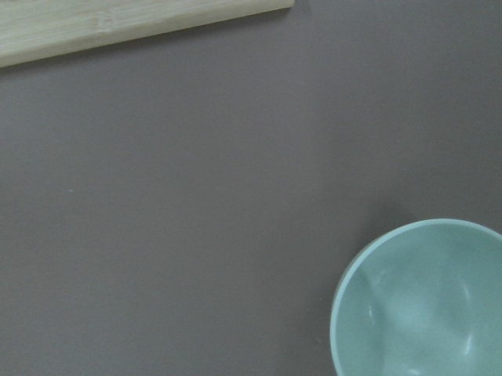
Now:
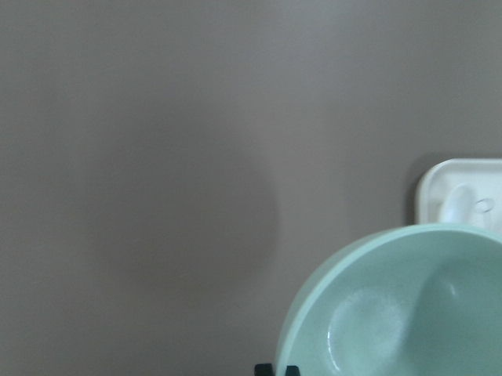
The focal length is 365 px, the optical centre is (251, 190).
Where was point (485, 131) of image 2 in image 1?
out of view
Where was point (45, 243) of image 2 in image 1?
[412, 131]
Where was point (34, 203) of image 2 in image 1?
[396, 98]
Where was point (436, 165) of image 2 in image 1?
out of view
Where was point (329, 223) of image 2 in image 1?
out of view
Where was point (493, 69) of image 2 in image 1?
out of view
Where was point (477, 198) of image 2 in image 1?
out of view
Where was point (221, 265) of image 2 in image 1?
out of view
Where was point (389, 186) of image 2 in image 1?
out of view
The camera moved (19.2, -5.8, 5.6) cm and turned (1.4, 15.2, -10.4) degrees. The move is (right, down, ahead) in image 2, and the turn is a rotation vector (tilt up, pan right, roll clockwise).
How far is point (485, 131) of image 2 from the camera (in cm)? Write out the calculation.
Same point in image 1: out of view, so can't triangulate
Depth ≈ 35.4 cm
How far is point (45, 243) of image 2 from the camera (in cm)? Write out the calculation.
Same point in image 1: (412, 131)
Lens distortion: small
Without the rotation = (412, 131) rotated by (-1.4, -15.2, 10.4) degrees = (313, 164)
Parallax in x = 313 - 45 = 268 px
Pixels from centre = 313 - 251 = 62 px
Depth = (focal length · move right - pixels from centre · move ahead) / parallax = (365 · 19.2 - 62 · 5.6) / 268 = (7008 - 347.2) / 268 = 6660.8 / 268 = 24.9 cm
